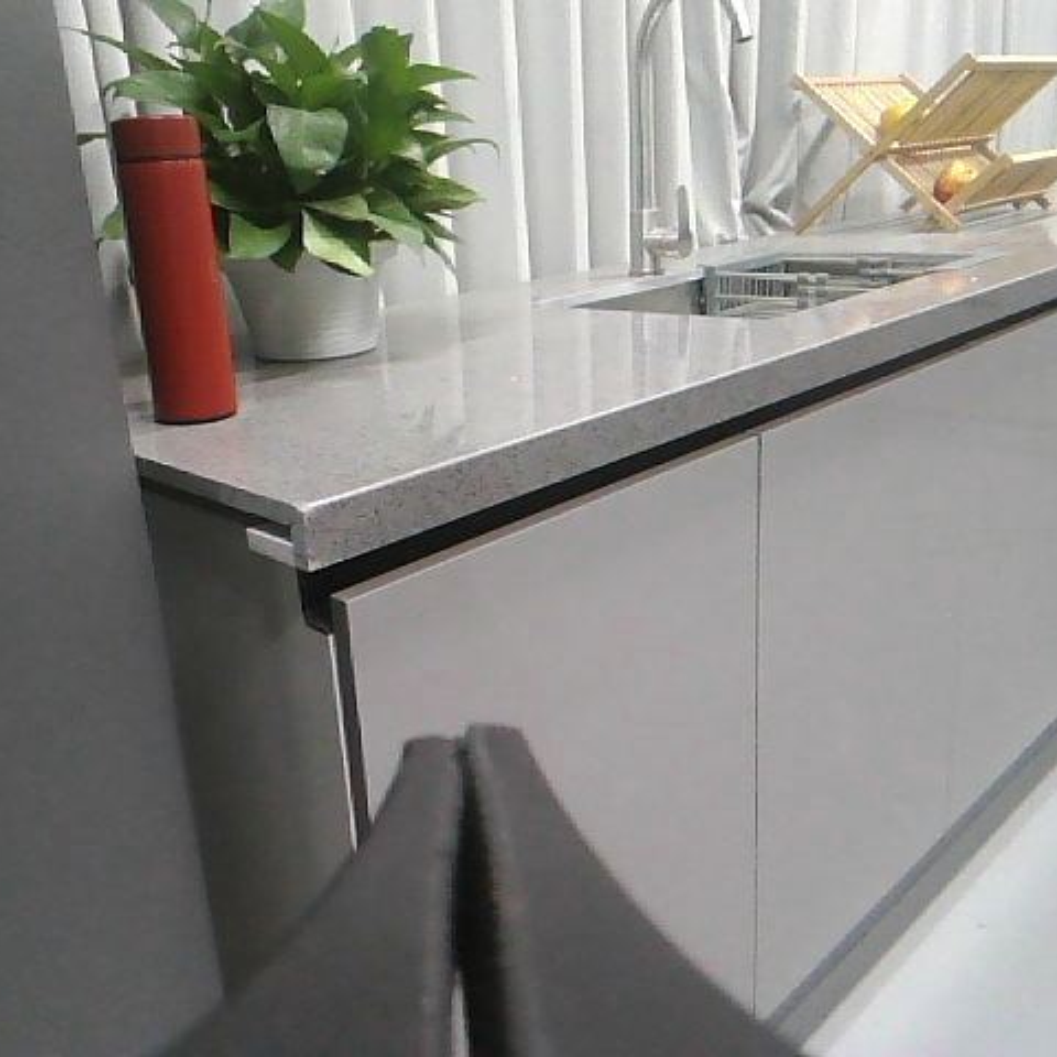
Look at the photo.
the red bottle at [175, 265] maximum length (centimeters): 23.0
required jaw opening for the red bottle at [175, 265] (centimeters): 6.8
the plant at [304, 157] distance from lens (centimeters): 93.2
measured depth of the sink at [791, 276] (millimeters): 1528
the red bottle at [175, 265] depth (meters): 0.818
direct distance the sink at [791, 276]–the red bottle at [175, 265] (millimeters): 993
